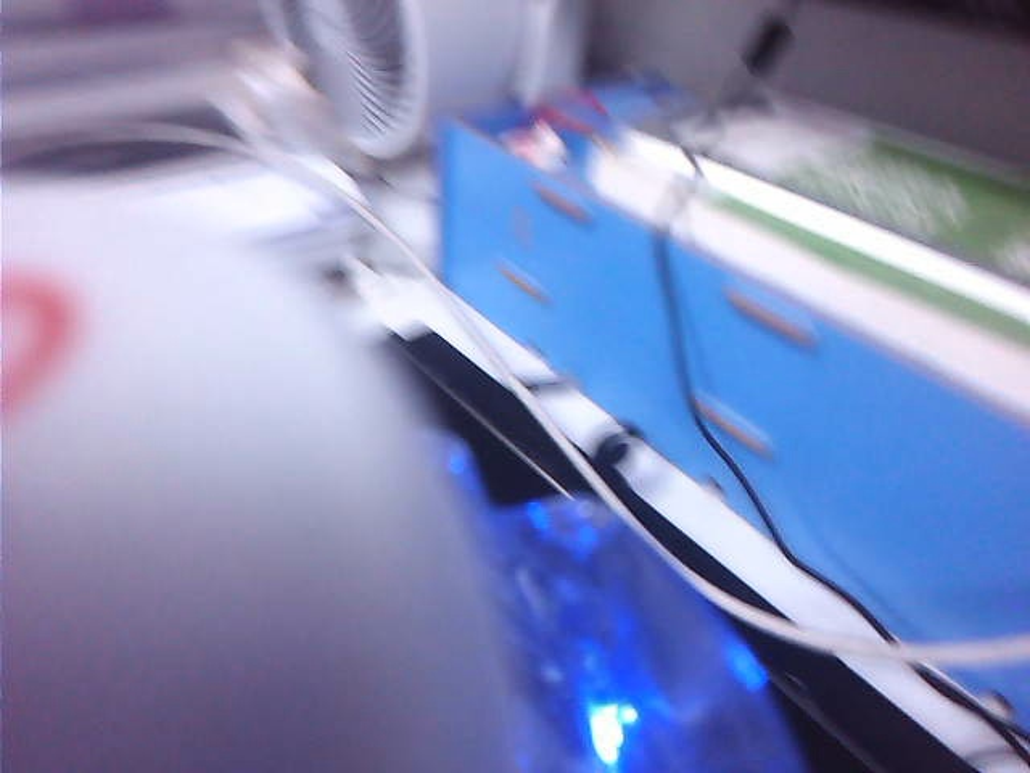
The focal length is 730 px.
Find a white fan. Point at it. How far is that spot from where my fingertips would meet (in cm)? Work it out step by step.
Where the fingertips would meet: at (455, 669), depth: about 9.6 cm
White fan: at (395, 65), depth: about 52.8 cm
Ahead = object depth - fingertip depth = 52.8 - 9.6 = 43.2 cm
Right of the fingertips: about -8.4 cm
Down from the fingertips: about -26.6 cm
Distance = sqrt(ahead^2 + right^2 + down^2) = sqrt(43.2^2 + (-8.4)^2 + (-26.6)^2) = 51.4 cm
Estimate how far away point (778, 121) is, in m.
0.435
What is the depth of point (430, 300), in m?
0.494
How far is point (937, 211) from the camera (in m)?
0.341
